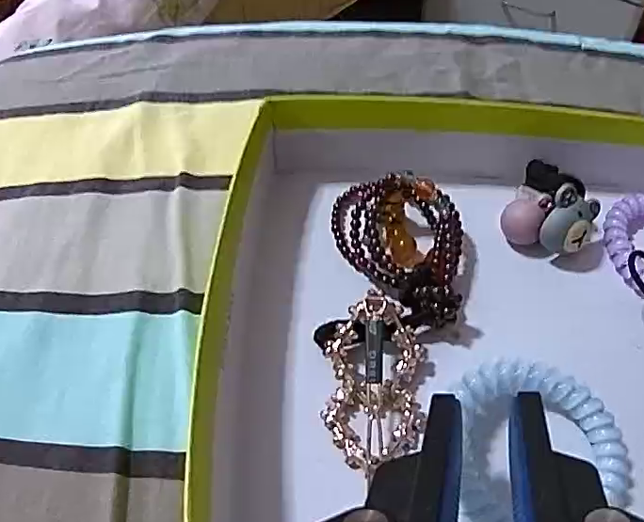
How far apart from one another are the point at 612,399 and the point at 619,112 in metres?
0.149

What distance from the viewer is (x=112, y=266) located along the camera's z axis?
190 mm

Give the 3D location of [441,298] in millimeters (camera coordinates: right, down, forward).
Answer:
(33, 11, 160)

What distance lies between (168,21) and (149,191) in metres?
0.347

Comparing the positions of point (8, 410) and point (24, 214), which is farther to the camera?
point (24, 214)

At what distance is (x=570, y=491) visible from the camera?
8.3 centimetres

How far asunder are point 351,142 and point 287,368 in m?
0.082

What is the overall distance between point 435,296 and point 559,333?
0.042 metres

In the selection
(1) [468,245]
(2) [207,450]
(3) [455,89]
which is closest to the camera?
(2) [207,450]

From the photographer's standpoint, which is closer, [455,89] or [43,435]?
[43,435]

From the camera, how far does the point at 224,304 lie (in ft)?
0.495

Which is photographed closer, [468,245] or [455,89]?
[468,245]

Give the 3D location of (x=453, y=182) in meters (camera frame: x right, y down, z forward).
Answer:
(0.047, -0.028, 0.203)

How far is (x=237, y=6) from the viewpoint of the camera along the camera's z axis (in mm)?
628

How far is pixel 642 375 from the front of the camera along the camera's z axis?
0.504 ft

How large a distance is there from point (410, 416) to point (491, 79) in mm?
167

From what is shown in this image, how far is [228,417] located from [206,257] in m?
0.062

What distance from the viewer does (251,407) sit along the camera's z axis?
15.4cm

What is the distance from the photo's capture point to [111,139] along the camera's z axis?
0.229m

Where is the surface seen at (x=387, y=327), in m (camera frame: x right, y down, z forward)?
(0.018, 0.019, 0.160)

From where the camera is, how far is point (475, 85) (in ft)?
0.796

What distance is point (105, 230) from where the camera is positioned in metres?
0.199

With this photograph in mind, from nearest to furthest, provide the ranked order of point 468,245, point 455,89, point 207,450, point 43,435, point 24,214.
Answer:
1. point 207,450
2. point 43,435
3. point 468,245
4. point 24,214
5. point 455,89
